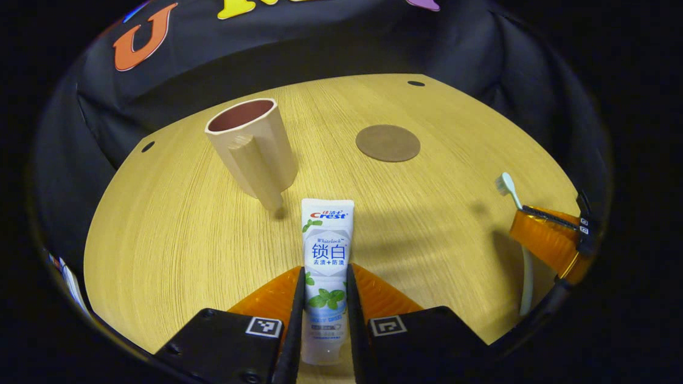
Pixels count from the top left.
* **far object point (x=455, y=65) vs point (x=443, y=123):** Point (x=455, y=65).
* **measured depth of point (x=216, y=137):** 13.9 centimeters.
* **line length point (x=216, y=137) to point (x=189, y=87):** 52.9 centimeters.
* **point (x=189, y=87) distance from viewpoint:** 37.4 centimeters.
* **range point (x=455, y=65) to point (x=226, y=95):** 83.2 centimeters.
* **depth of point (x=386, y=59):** 48.6 centimeters.
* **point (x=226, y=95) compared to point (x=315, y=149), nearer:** Point (x=315, y=149).
